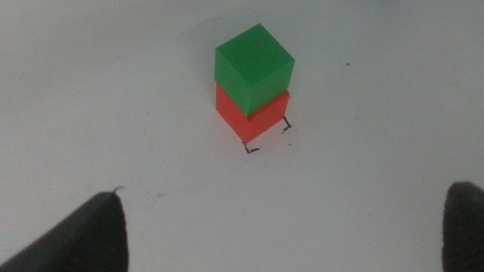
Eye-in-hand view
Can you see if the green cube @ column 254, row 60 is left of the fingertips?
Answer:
yes
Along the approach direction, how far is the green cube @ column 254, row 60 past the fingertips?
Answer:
around 31.6 cm
